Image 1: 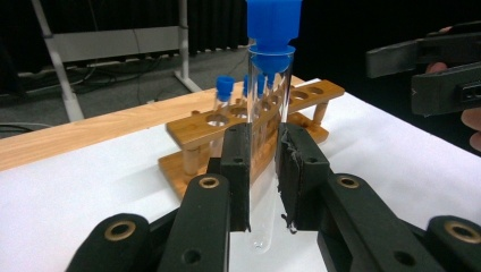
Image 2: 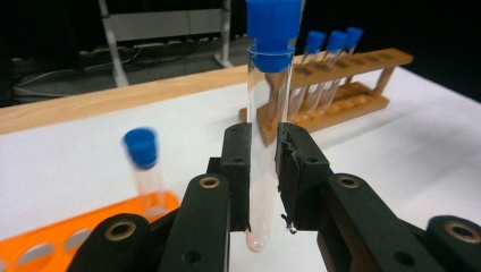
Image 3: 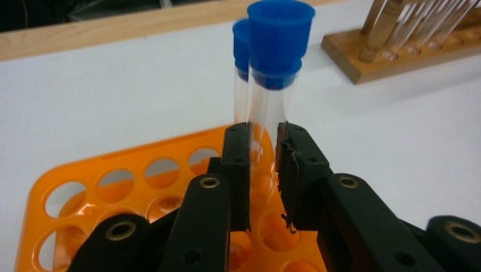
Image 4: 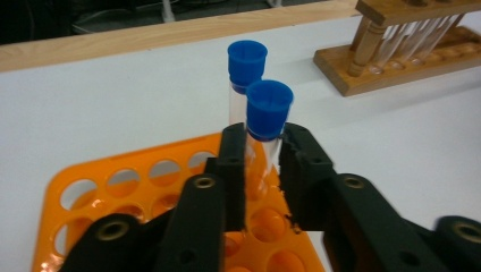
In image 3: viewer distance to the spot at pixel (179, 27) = 0.33 m
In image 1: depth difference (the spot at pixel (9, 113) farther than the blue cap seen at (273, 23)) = 1.29 m
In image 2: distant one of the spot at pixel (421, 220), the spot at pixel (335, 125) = the spot at pixel (335, 125)
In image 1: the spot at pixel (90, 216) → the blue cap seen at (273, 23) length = 0.26 m
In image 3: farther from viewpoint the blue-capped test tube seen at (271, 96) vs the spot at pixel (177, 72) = the spot at pixel (177, 72)
